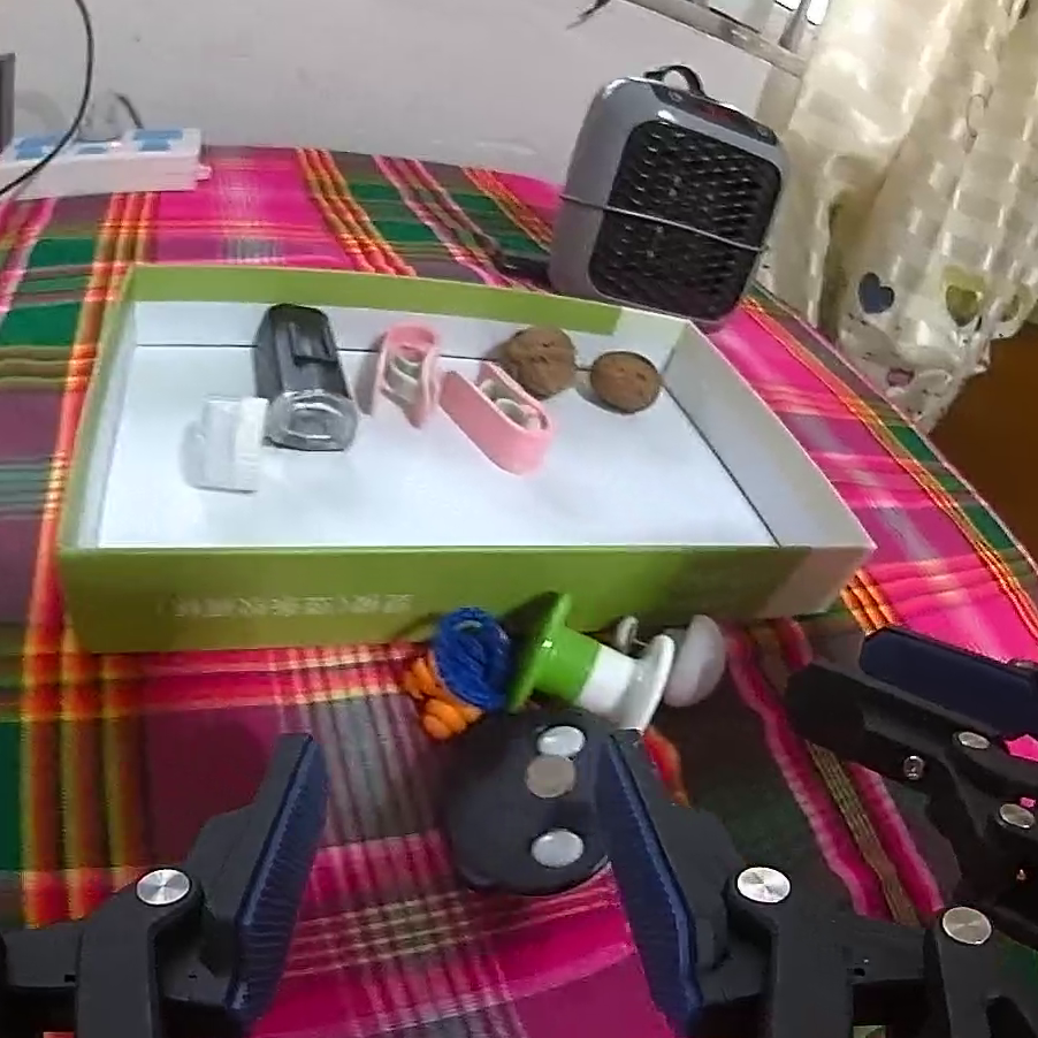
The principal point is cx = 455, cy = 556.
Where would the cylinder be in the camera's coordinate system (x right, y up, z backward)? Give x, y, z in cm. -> (-5.0, 5.7, -21.2)
